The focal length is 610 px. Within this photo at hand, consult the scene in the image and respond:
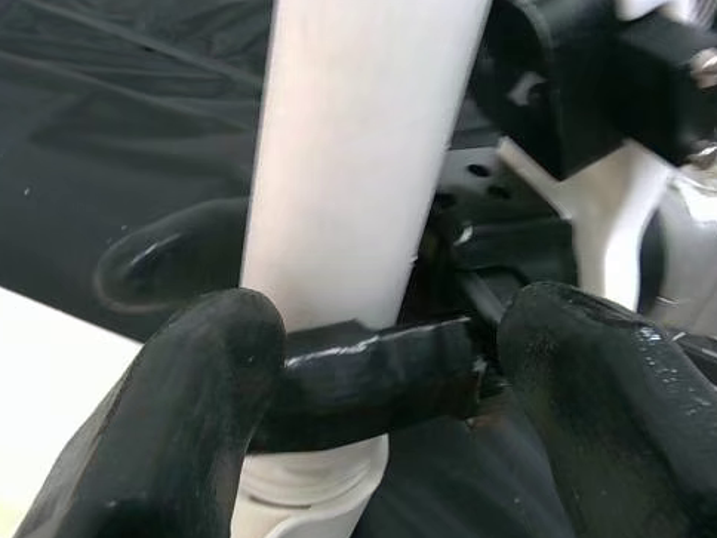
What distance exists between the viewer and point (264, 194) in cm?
11.8

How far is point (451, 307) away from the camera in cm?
13.3

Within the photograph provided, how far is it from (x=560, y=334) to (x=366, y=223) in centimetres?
4.6

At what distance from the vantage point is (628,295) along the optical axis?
0.475ft

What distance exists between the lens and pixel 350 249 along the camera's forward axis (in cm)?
11.6

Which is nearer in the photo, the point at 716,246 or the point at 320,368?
the point at 320,368

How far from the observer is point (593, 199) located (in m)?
0.139

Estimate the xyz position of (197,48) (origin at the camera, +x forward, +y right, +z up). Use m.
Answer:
(0.483, -0.133, 0.182)

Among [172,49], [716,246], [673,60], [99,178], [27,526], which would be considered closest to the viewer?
[27,526]

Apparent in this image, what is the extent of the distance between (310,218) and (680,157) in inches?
2.72

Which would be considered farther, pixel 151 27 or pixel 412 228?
pixel 151 27

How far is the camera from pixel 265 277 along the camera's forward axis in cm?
12.5

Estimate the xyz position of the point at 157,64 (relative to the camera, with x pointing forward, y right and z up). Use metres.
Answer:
(0.434, -0.149, 0.152)

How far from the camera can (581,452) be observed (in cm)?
7.3

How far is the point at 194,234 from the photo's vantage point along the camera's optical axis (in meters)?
0.135

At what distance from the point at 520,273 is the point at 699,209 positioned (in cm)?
5.4

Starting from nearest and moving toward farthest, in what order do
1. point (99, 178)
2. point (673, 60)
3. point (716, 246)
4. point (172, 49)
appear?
1. point (673, 60)
2. point (716, 246)
3. point (99, 178)
4. point (172, 49)

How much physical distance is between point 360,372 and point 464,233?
0.125 ft

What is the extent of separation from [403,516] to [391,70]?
0.478 feet

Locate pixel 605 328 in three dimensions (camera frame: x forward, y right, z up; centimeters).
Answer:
(7.4, 3.0, -0.7)

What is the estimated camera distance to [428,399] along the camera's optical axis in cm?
11.8

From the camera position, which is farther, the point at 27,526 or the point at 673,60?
the point at 673,60

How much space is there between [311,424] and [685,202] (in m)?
0.112
